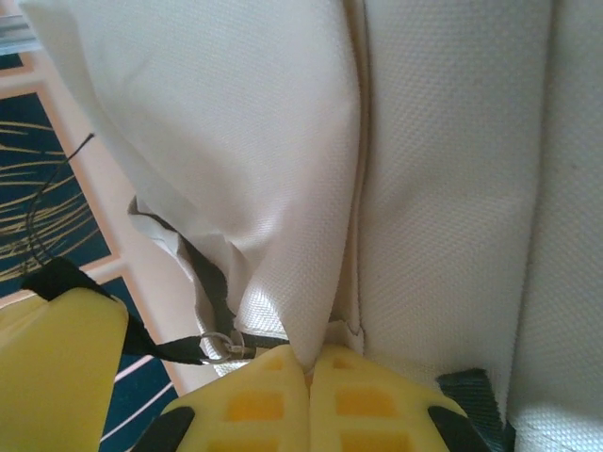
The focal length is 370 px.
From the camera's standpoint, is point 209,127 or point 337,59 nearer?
point 337,59

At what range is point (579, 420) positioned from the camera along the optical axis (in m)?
0.07

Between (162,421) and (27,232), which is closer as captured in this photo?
(162,421)

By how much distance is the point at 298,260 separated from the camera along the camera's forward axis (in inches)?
3.32

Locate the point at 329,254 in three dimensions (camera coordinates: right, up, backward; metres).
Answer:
(0.006, -0.005, -0.082)

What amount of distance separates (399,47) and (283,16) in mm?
27

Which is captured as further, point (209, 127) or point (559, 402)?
point (209, 127)

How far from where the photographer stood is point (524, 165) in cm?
6.2

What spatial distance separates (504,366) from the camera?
0.258 feet

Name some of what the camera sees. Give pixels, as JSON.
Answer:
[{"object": "metal ring", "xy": [219, 344]}]

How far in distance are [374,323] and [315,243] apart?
0.03m

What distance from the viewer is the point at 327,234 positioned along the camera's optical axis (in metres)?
0.08

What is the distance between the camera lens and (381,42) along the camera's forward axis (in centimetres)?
6.4

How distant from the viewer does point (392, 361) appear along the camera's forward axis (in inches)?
3.57

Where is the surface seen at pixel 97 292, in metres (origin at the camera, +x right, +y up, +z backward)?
(-0.051, -0.016, -0.092)

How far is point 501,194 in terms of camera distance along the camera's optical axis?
6.5 cm

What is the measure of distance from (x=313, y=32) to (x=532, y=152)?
45 mm

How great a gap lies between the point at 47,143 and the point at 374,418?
0.76m
